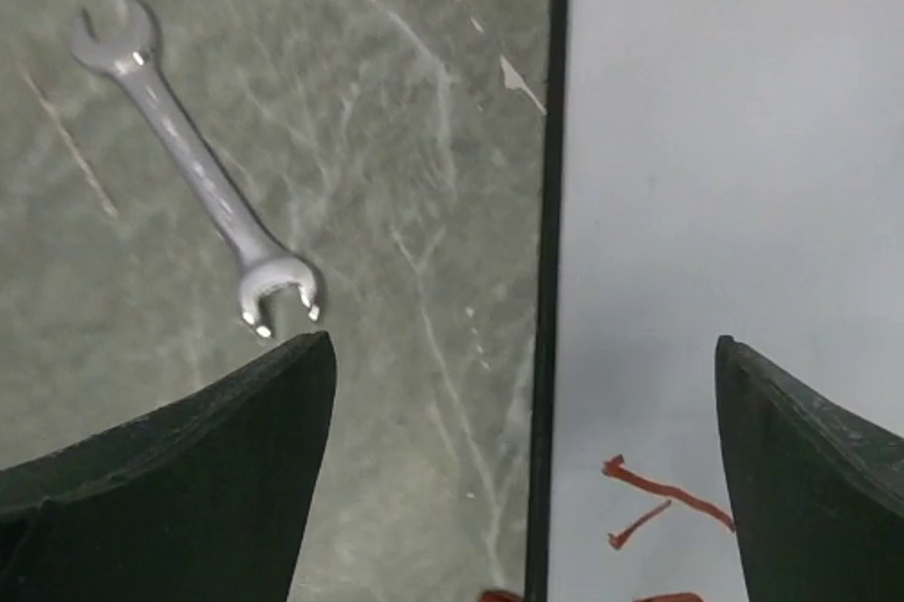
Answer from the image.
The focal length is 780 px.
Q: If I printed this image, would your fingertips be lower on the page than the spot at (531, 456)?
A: No.
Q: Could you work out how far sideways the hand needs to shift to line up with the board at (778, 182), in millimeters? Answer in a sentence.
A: The left-right offset of the board at (778, 182) with respect to the end effector is 90 mm to the right.
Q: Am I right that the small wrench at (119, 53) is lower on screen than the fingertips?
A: No.
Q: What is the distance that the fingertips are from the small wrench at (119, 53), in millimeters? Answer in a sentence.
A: Measured from the fingertips, the small wrench at (119, 53) is 399 mm away.
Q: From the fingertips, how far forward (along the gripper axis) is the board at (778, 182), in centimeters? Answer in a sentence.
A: The forward distance from the fingertips along the gripper's axis to the board at (778, 182) is 13.3 cm.
